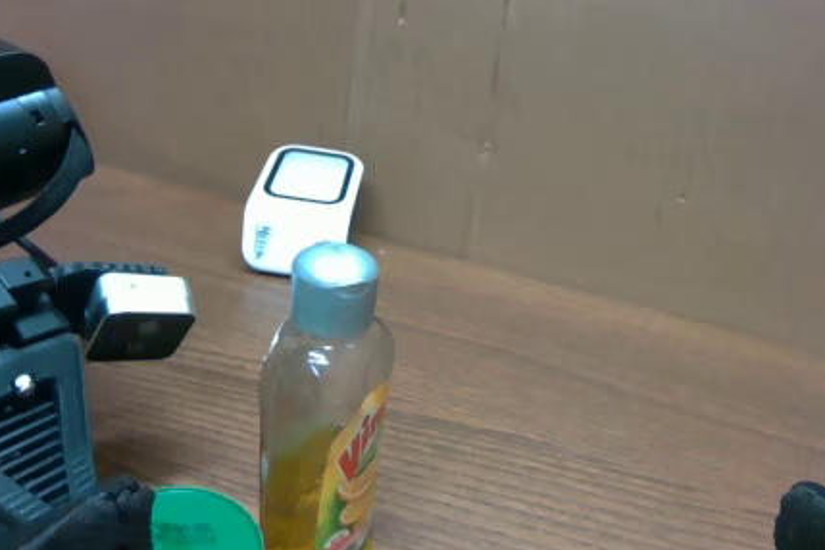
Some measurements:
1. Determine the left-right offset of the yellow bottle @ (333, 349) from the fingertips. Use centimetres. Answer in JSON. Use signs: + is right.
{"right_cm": -5.3}
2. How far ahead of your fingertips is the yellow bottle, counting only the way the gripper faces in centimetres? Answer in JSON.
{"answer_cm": 12.1}
